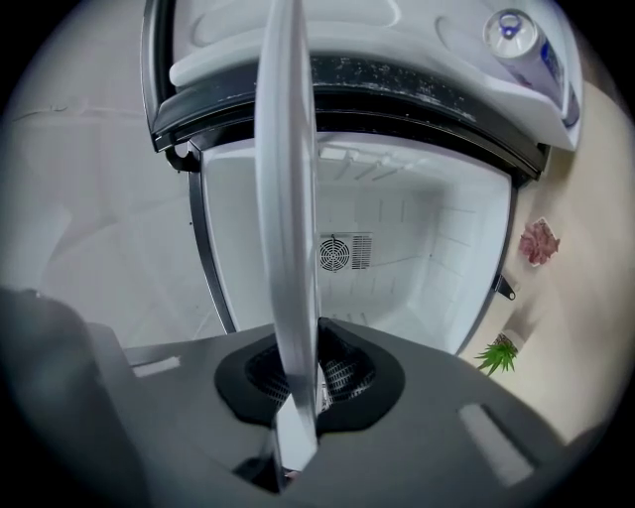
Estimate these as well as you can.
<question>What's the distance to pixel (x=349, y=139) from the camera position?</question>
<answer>0.120 meters.</answer>
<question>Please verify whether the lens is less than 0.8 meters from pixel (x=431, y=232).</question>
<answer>Yes.</answer>
